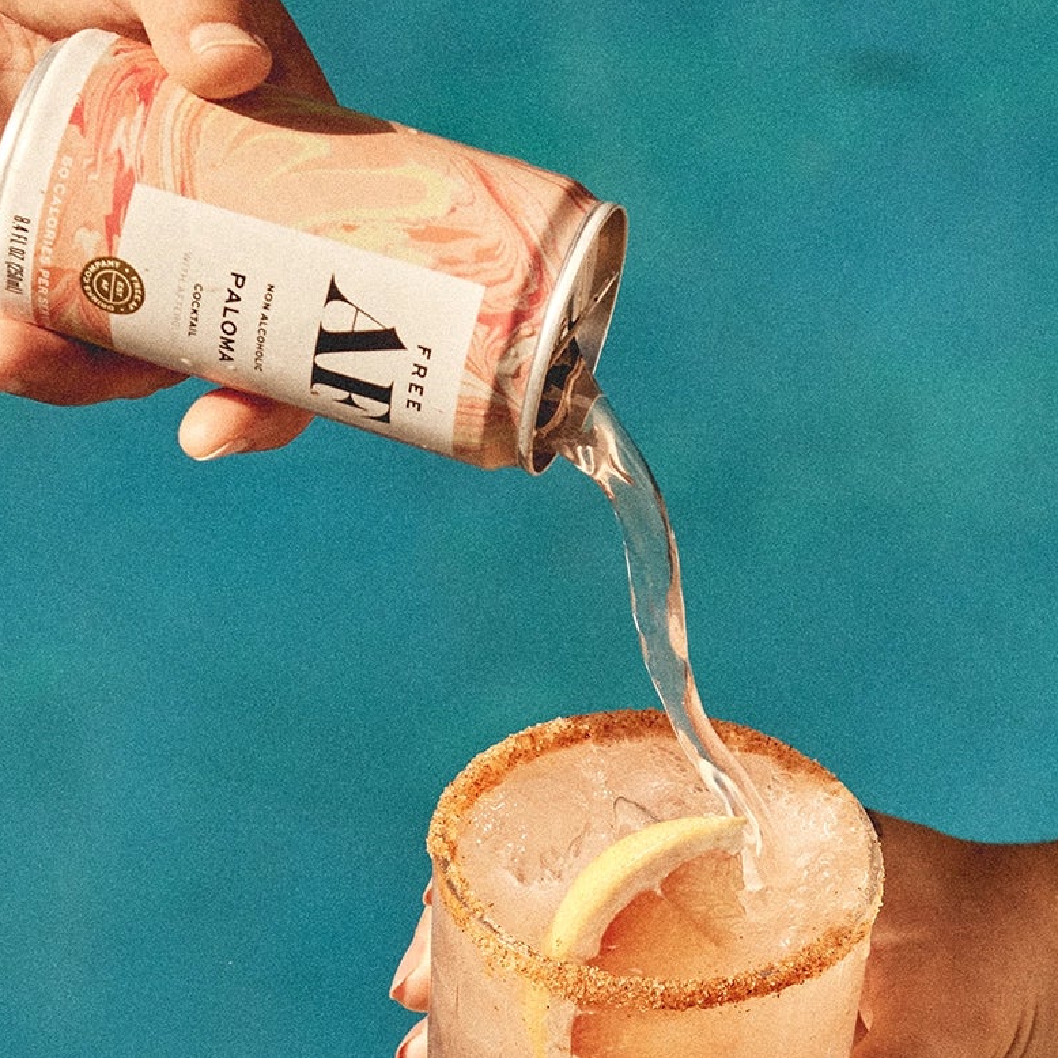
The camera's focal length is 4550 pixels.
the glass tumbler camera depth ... 88.0 cm
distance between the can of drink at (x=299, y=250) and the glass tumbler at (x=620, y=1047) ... 16.4 cm
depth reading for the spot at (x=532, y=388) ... 85.3 cm
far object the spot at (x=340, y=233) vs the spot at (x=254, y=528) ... The spot at (x=254, y=528)
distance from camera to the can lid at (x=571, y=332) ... 86.6 cm
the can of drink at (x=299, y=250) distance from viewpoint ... 85.4 cm
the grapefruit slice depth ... 87.9 cm
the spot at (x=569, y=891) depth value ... 88.9 cm
